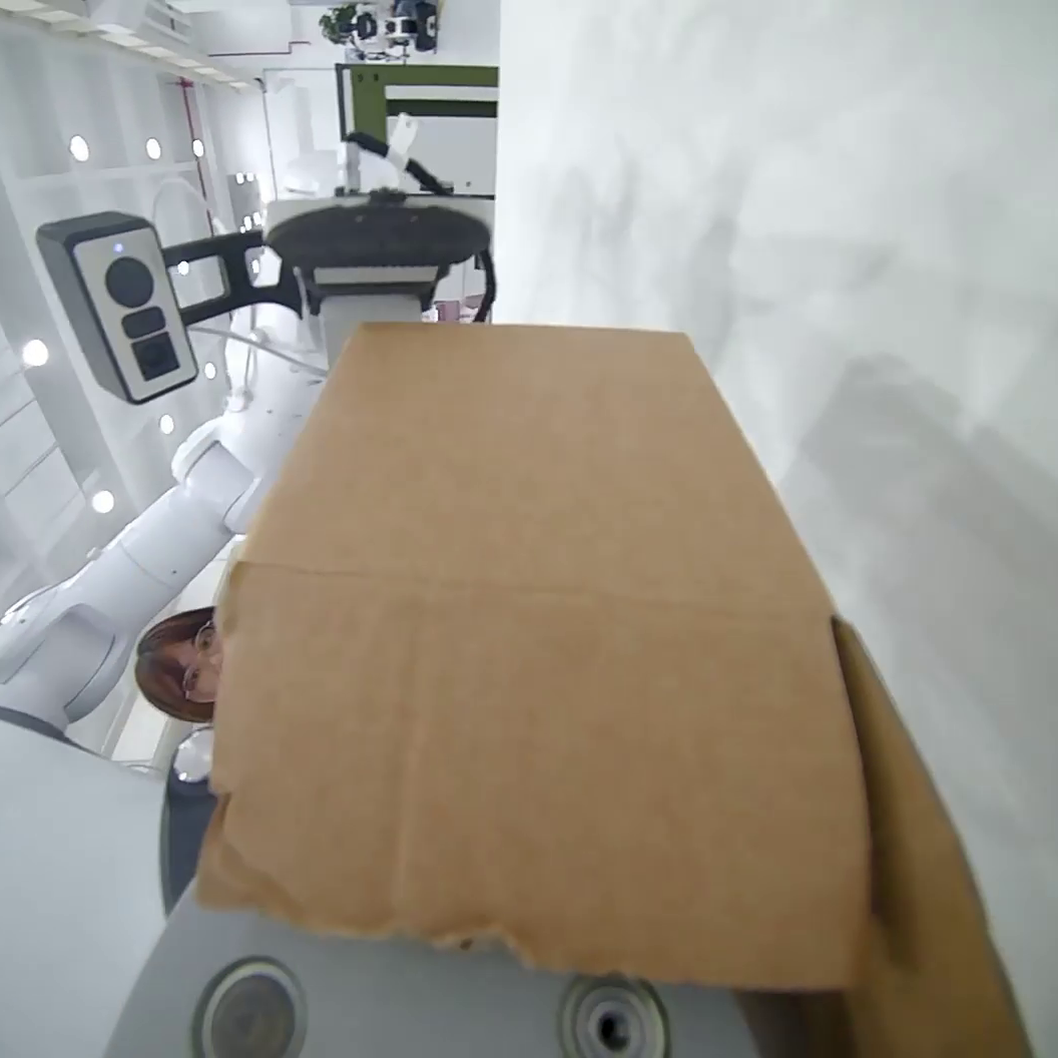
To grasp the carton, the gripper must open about 0.08 metres.
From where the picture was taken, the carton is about 0.05 metres away.
